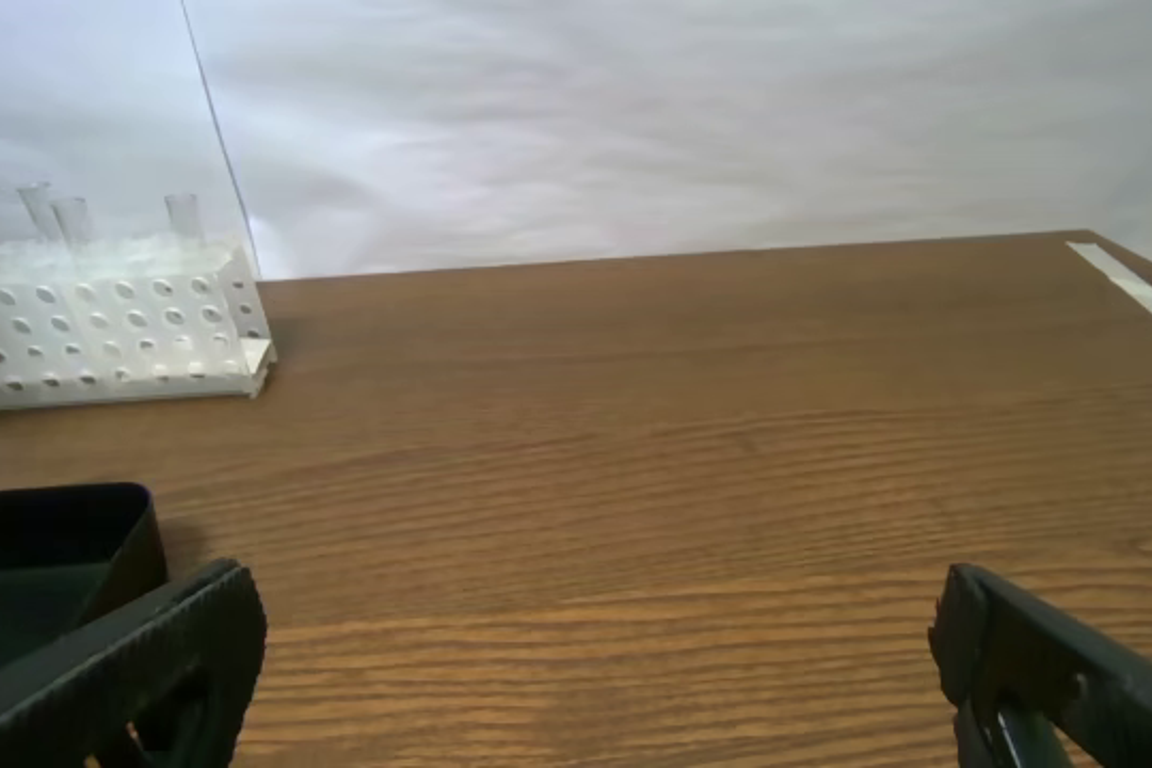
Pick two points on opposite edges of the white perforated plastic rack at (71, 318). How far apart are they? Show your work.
Actual span ~ 12.1 cm
Opposite edges: (87, 224), (100, 402)
Span in the image = sqrt((100 - 87)**2 + (402 - 224)**2) = 178 px
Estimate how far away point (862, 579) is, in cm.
31.6
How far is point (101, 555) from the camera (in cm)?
32.7
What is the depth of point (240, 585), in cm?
9.1
